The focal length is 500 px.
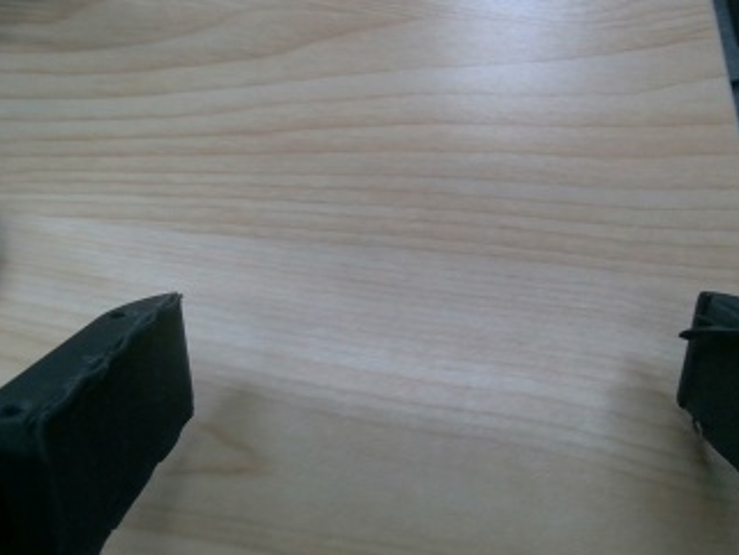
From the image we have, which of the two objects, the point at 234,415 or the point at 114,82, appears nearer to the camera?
the point at 234,415

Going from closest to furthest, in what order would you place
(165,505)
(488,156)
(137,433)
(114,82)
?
(137,433) < (165,505) < (488,156) < (114,82)

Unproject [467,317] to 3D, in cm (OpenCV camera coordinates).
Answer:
(2.1, 0.9, 10.8)

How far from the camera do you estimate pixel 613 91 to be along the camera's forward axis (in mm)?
135

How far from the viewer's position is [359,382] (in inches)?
4.05

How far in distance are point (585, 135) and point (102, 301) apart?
4.95 inches

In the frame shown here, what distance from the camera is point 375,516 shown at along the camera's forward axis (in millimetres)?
91

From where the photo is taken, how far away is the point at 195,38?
16.0 cm

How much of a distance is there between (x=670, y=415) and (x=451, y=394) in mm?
42

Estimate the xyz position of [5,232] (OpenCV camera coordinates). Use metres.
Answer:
(-0.091, -0.011, 0.130)

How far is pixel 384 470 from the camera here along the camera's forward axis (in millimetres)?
94

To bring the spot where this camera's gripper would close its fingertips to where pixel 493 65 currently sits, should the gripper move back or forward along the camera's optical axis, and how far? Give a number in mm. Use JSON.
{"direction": "forward", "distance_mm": 32}

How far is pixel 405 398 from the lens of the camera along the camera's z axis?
101mm

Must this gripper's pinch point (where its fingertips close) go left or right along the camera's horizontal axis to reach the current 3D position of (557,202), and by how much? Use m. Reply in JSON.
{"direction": "right", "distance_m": 0.032}

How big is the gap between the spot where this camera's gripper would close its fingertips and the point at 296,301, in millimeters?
30

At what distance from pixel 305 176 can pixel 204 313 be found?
0.043m

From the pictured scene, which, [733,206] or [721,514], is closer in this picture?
[721,514]

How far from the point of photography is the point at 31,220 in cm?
13.1

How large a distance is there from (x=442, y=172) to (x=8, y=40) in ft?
0.492

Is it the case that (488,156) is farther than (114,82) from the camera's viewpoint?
No

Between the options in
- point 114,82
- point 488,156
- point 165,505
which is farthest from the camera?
point 114,82

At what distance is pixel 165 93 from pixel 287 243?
2.65 inches

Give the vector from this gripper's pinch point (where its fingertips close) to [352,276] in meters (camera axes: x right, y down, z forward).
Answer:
(-0.018, -0.007, 0.003)

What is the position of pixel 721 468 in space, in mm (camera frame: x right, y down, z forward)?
(65, 35, 89)

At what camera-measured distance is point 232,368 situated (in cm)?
10.7

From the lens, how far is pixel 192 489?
9.6 cm

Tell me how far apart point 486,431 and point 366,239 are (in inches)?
2.00
